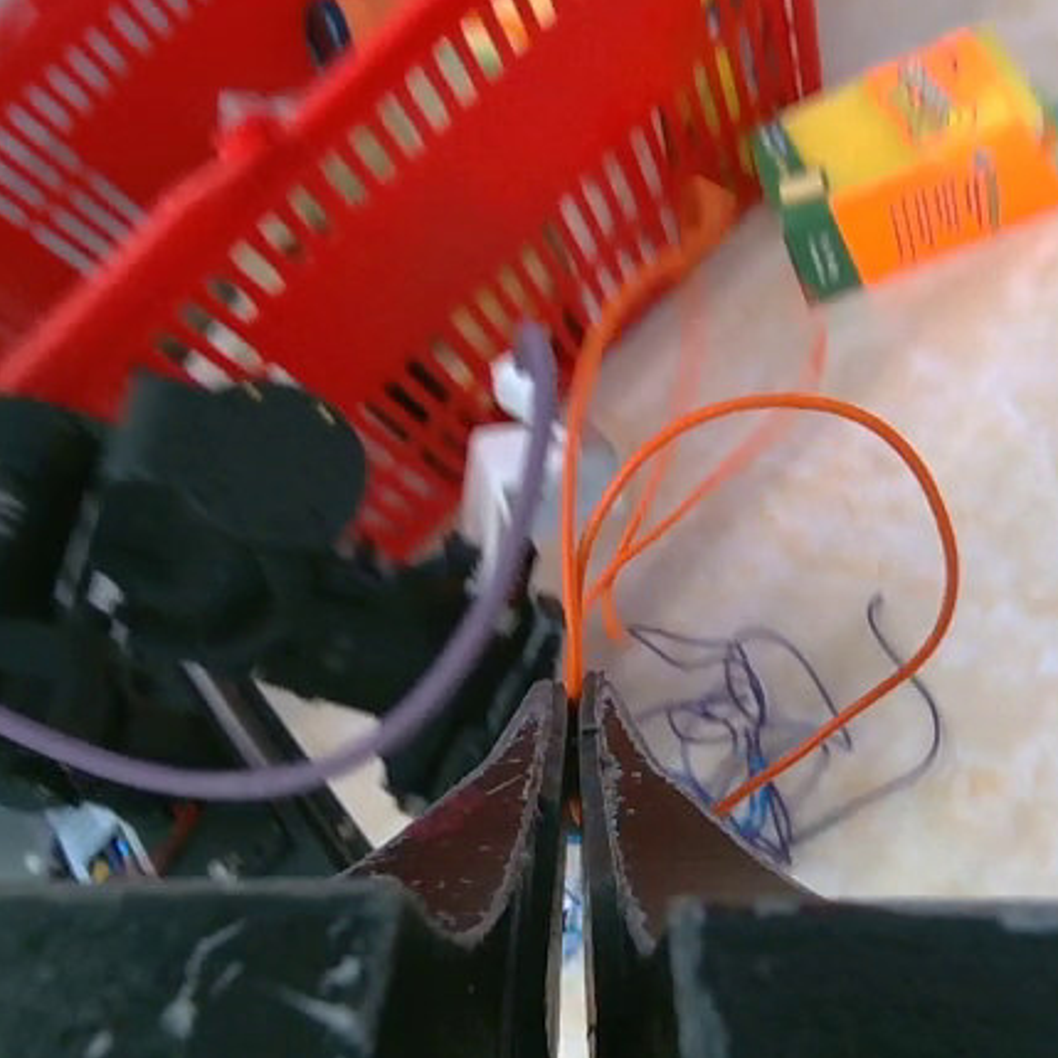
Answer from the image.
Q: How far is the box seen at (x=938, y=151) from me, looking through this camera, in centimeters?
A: 43.8 centimeters
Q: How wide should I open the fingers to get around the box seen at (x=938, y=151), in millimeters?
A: 129 millimeters
